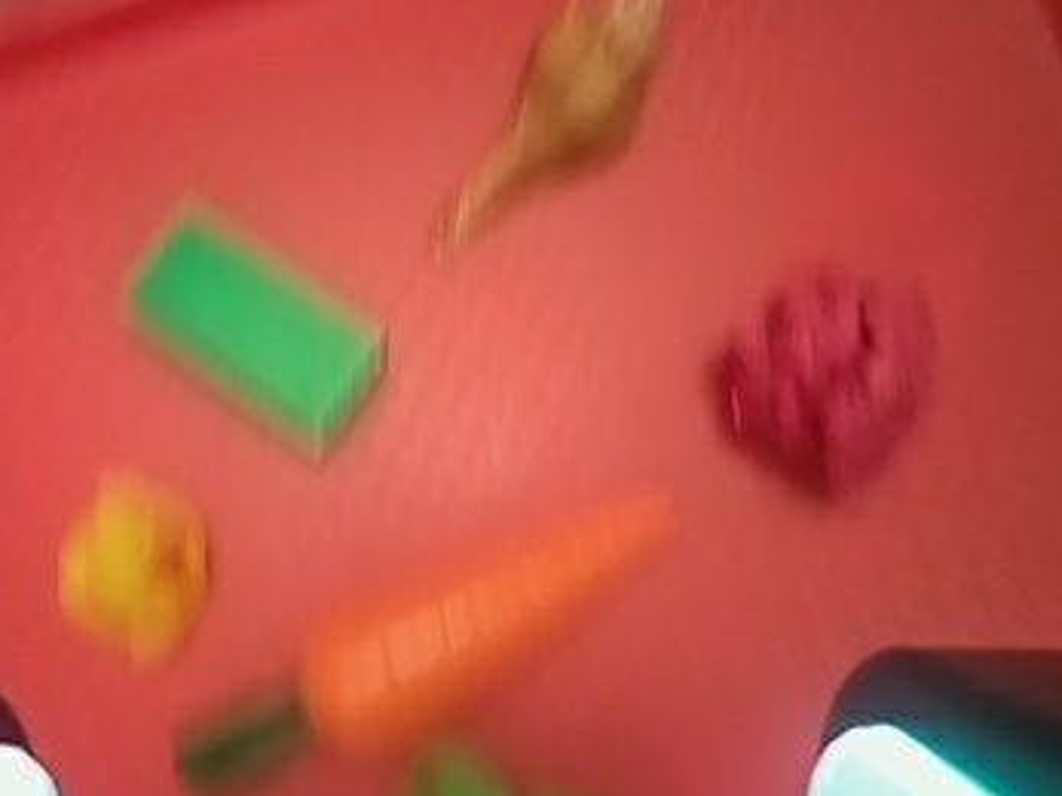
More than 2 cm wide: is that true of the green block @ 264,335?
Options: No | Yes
Yes
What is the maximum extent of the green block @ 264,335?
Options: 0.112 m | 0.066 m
0.066 m
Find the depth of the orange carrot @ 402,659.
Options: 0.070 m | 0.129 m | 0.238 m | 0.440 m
0.238 m
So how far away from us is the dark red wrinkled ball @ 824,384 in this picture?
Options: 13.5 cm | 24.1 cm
24.1 cm
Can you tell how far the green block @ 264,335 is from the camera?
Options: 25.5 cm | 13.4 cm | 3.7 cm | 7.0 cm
25.5 cm
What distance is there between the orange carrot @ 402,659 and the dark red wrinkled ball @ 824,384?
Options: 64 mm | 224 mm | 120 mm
120 mm
